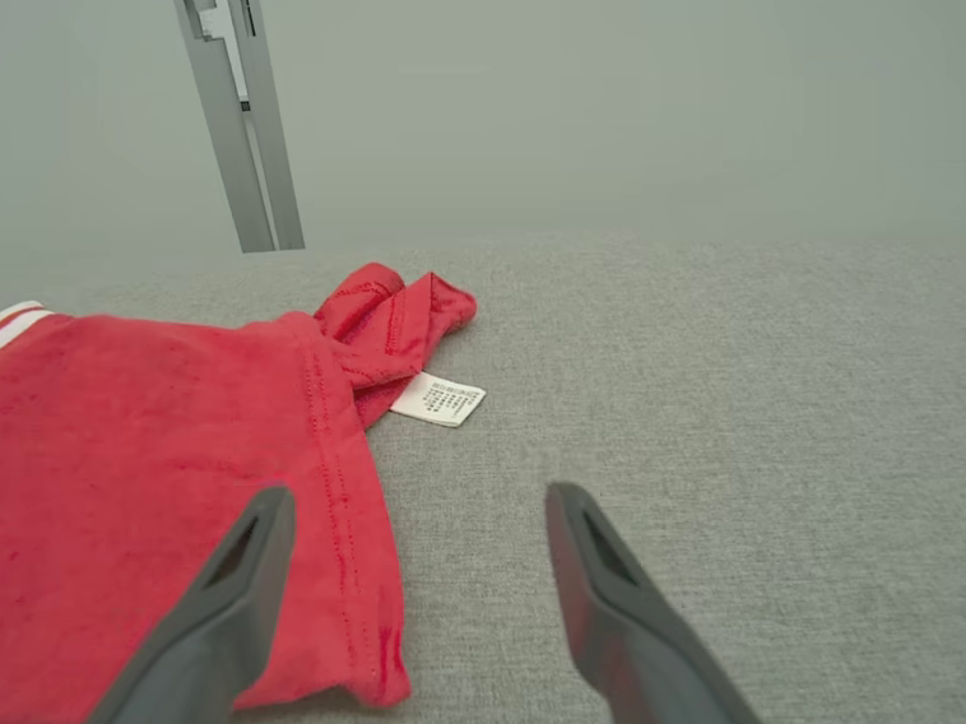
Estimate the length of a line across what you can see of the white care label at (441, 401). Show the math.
Real size: about 3.0 cm
Endpoints: (404, 390), (471, 410)
Size in pixels = sqrt((471 - 404)^2 + (410 - 390)^2) = 70 px
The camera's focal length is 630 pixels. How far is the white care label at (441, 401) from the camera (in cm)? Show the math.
Distance from the camera = focal length * real size / size in pixels = 630 * 3.0 / 70 = 27.0 cm
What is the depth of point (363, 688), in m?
0.157
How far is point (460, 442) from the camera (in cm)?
23.9
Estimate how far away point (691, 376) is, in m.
0.261
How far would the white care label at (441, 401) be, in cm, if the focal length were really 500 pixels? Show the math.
Distance from the camera = focal length * real size / size in pixels = 500 * 3.0 / 70 = 21.4 cm
